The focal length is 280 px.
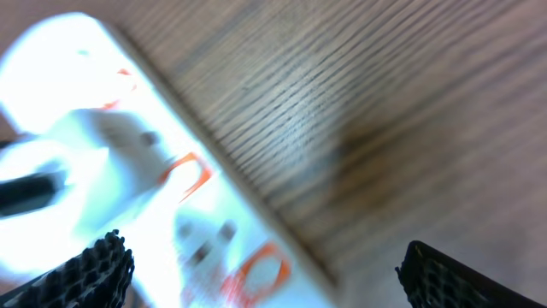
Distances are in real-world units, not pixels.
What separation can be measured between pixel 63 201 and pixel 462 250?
0.160 m

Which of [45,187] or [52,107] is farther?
[52,107]

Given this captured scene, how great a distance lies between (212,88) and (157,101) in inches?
1.08

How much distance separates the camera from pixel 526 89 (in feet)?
0.368

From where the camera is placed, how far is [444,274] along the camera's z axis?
2.98 inches

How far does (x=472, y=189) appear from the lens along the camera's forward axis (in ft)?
0.391

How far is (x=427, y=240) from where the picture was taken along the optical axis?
125 millimetres

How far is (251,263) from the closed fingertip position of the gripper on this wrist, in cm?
2.7

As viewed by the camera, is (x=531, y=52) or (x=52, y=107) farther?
(x=52, y=107)

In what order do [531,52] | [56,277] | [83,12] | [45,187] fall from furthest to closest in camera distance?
[83,12] → [531,52] → [45,187] → [56,277]

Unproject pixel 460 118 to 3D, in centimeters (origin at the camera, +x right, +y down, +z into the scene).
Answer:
(8.1, -1.5, 11.8)

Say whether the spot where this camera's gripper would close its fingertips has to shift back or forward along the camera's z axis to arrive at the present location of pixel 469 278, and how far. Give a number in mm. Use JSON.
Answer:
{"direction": "back", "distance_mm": 27}

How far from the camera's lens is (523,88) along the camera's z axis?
113mm

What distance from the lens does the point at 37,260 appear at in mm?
106

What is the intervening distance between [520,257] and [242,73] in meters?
0.148

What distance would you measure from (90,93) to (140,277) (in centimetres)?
8.9

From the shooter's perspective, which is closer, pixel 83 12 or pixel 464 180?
pixel 464 180

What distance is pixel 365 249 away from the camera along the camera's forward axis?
0.428 feet

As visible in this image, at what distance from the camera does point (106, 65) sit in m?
0.129

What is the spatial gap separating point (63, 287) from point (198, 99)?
0.324 ft

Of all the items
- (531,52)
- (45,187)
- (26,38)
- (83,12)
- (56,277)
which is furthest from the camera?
(83,12)

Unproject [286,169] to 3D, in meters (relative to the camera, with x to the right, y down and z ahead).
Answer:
(0.008, 0.008, 0.135)

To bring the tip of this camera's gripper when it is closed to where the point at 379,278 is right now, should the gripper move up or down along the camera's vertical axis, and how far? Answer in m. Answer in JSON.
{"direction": "down", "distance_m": 0.025}

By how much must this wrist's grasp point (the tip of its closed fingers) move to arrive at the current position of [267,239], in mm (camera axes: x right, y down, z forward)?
(-1, 2, 25)

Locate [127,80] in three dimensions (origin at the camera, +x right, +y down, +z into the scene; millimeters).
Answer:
(-67, -34, 129)

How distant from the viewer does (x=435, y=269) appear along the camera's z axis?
0.259ft

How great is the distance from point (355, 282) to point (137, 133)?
12.1 centimetres
